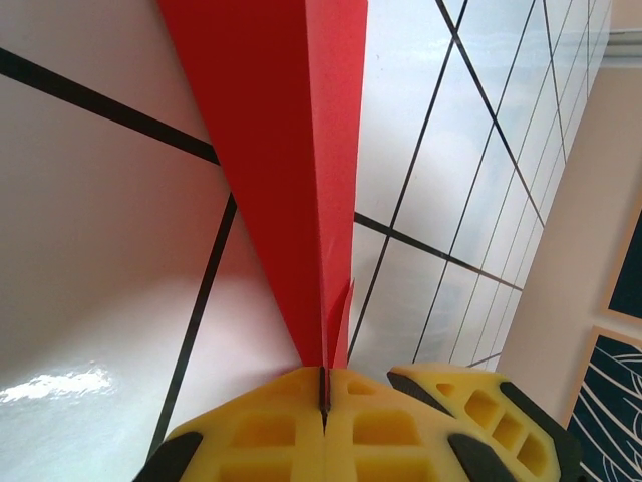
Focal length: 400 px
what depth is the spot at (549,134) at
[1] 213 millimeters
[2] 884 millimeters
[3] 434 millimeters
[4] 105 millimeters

[3] 434 millimeters

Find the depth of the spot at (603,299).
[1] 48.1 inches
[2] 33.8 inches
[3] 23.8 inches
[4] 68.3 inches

[3] 23.8 inches

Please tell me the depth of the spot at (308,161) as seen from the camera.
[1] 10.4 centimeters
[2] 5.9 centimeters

[1] 10.4 centimeters

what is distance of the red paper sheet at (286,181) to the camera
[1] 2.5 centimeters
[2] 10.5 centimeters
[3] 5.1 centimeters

[2] 10.5 centimeters

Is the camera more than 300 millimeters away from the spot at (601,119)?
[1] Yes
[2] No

[1] Yes

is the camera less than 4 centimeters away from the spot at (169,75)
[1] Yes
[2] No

[2] No

